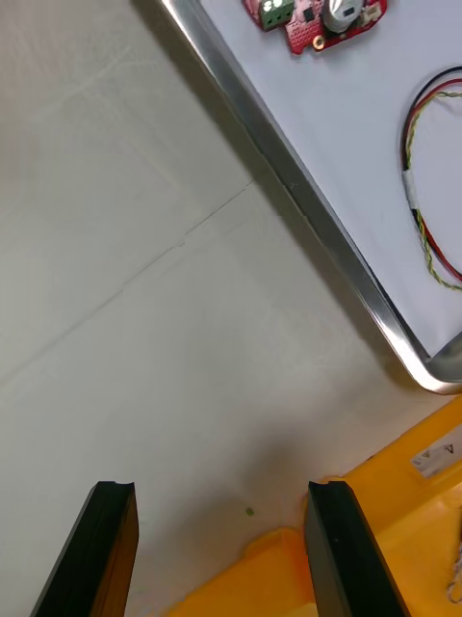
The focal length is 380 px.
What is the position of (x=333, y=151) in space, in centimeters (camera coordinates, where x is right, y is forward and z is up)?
(6.5, 22.3, 9.2)

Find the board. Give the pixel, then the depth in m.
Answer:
[319,19], 0.195 m

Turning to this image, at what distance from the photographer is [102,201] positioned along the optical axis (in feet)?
0.700

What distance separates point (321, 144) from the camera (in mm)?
221

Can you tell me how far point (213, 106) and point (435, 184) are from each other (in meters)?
0.145

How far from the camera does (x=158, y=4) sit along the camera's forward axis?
0.630ft

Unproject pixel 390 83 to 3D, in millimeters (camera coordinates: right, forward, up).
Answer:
(96, 216, 129)

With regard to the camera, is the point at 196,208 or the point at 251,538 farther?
the point at 251,538

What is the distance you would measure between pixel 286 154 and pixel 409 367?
154mm

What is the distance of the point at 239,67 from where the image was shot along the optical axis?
8.01 inches

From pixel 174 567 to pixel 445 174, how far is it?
339 mm

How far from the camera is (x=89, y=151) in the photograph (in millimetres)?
206

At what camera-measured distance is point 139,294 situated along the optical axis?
23.0 cm

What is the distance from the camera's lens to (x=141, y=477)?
265mm

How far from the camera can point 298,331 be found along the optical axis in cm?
25.2

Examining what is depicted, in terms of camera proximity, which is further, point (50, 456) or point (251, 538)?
point (251, 538)

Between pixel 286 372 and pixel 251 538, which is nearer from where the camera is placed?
pixel 286 372

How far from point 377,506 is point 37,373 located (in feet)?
0.773
